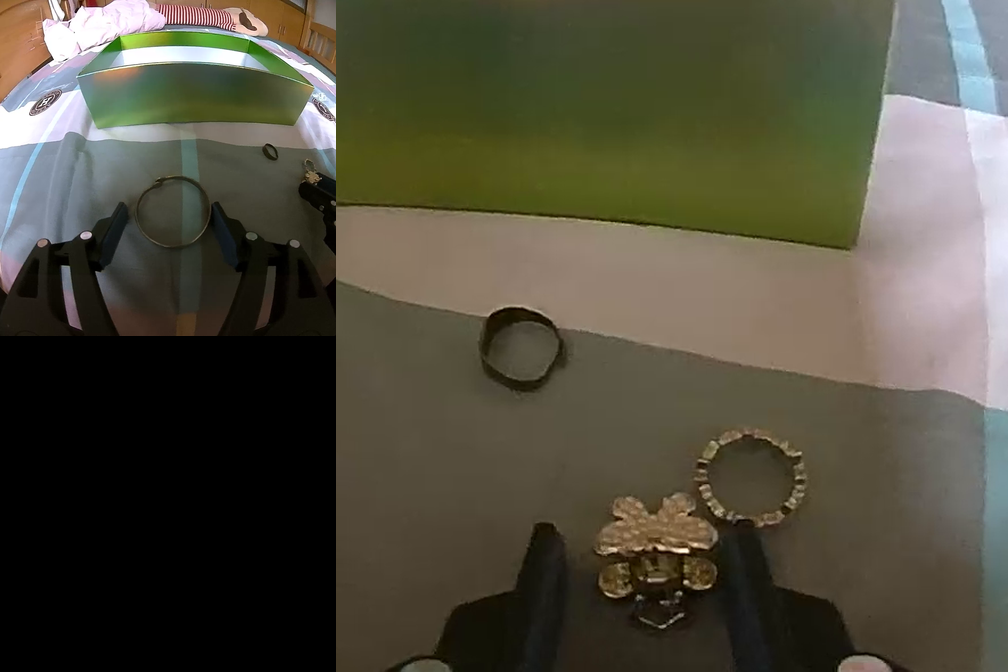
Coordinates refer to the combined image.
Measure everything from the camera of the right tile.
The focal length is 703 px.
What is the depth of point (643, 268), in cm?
17.6
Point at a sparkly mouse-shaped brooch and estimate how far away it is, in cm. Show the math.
Location: (654, 554)
Endpoints: (653, 507), (662, 631)
Span in the image = √((662 - 653)² + (631 - 507)²) = 124 px
Actual span ≈ 2.3 cm
Depth = focal length · actual span / span in the image = 703 · 2.3 / 124 = 13.0 cm
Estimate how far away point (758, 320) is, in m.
0.16
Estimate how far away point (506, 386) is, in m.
0.15
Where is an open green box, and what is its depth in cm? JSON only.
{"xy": [500, 104], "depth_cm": 16.2}
